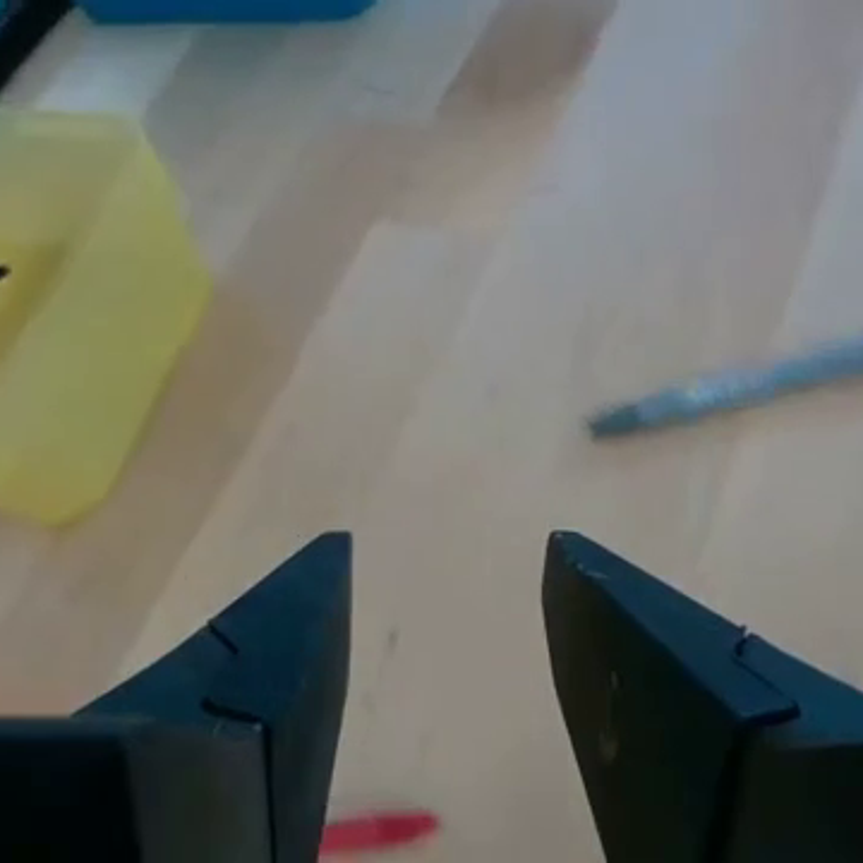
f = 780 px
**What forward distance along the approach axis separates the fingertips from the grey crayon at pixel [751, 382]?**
0.116 m

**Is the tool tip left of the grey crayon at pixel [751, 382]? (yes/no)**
yes

